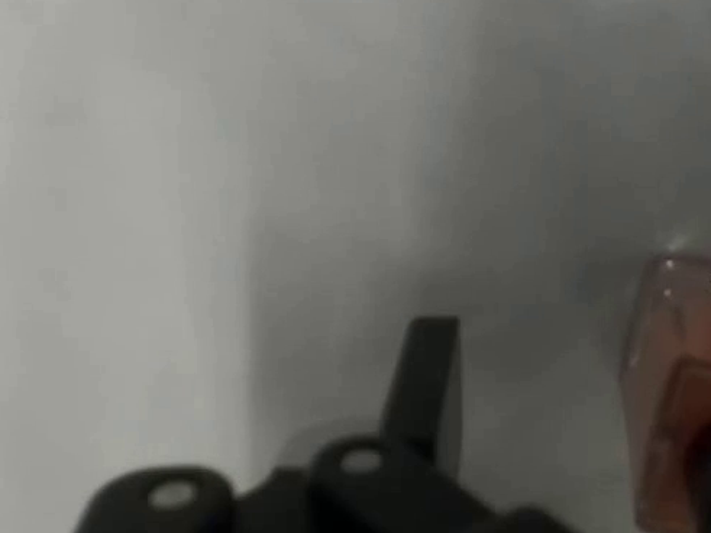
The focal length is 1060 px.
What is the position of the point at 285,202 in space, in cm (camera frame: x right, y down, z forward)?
(-1.1, -1.0, 17.3)

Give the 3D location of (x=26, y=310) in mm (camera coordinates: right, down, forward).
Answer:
(-53, 7, 188)

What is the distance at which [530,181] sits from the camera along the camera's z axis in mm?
163

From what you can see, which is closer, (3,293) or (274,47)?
(274,47)

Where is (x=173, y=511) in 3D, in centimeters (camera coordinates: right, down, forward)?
(-1.7, 2.4, 11.1)

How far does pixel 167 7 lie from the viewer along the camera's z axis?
6.55 inches

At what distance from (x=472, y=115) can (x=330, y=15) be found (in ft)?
0.085

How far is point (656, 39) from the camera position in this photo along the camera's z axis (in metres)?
0.152

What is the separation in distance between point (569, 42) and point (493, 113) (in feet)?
0.053

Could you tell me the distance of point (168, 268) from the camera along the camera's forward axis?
18.1 cm

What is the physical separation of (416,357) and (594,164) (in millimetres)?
44

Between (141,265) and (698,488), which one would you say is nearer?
(698,488)

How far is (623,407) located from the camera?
159mm

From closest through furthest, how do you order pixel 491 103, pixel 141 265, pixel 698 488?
pixel 698 488 → pixel 491 103 → pixel 141 265

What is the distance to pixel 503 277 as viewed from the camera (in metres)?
0.169

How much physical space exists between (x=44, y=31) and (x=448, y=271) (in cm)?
7.2

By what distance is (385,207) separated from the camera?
17.0cm

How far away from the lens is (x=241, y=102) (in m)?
0.169

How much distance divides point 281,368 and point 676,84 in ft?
0.261

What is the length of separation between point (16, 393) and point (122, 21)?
67 mm

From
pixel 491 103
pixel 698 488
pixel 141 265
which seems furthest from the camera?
pixel 141 265

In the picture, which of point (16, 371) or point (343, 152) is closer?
point (343, 152)

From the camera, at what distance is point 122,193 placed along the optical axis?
178 mm
